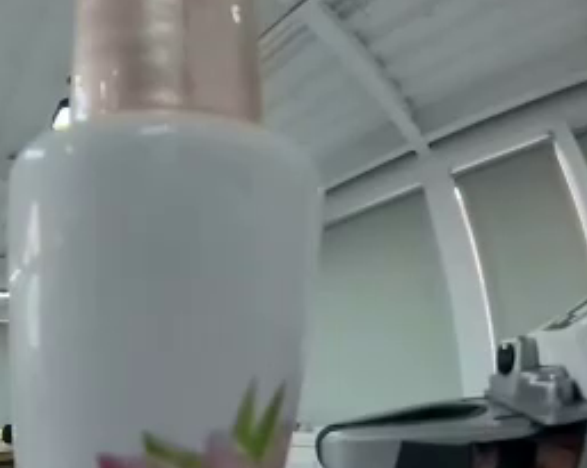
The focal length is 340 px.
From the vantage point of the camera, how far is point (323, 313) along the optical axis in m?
3.469

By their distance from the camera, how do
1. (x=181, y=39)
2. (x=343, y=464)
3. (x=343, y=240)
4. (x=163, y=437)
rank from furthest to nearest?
(x=343, y=240), (x=343, y=464), (x=181, y=39), (x=163, y=437)

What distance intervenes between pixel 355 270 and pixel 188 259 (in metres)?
3.406

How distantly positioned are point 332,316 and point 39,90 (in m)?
2.970

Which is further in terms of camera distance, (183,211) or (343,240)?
(343,240)

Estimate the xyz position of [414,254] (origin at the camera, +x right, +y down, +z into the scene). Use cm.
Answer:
(99.9, 13.9, 313.4)

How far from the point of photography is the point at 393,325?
3099mm

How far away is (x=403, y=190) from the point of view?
3115mm

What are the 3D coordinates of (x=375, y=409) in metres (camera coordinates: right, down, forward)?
(0.819, 1.463, 2.998)

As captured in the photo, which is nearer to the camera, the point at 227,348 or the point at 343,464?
the point at 227,348

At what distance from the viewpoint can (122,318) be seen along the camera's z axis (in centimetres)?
4.2

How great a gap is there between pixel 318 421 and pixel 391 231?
1.855 meters

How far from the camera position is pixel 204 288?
47 millimetres

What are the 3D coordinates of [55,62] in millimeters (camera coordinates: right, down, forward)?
(-1143, -1039, 1617)

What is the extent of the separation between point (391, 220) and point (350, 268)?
54.8 cm

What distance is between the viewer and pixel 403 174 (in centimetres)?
312.8

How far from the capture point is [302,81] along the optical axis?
237.7 centimetres

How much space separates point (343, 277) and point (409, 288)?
0.612m

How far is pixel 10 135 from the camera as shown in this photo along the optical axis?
6.136 ft

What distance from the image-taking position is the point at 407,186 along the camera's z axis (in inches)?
121.68

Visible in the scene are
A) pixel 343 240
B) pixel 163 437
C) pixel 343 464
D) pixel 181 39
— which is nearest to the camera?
pixel 163 437

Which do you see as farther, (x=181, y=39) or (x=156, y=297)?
(x=181, y=39)
